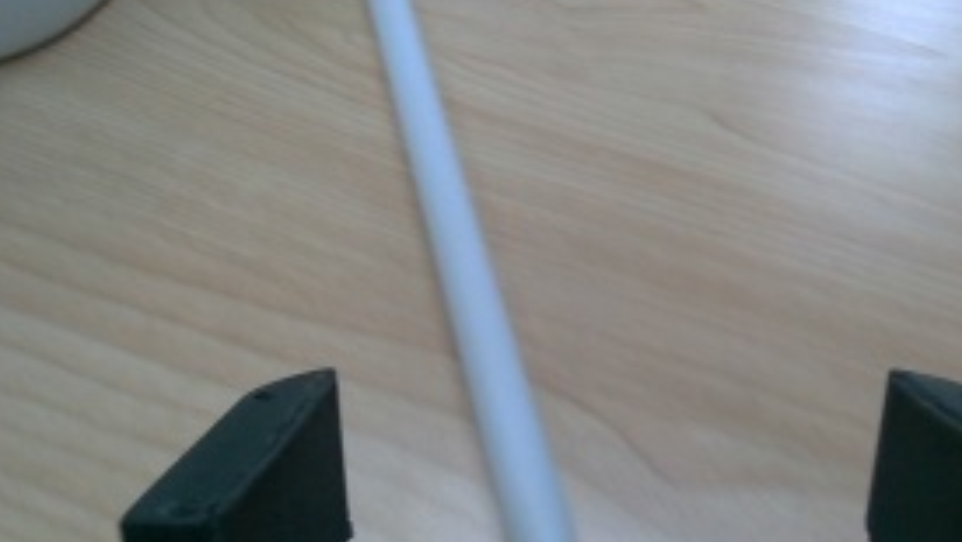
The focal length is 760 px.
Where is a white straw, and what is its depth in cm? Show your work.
Position in the image: (474, 305)
Opposite edges: (437, 284), (492, 270)
Span in pixels = √((492 - 437)² + (284 - 270)²) = 57 px
Actual span ≈ 1.3 cm
Depth = focal length × actual span / span in pixels = 760 × 1.3 / 57 = 17.3 cm
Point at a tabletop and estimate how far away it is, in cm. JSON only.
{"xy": [886, 166], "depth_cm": 19.9}
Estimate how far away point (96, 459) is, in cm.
15.8
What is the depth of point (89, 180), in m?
0.20
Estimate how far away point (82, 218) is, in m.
0.20
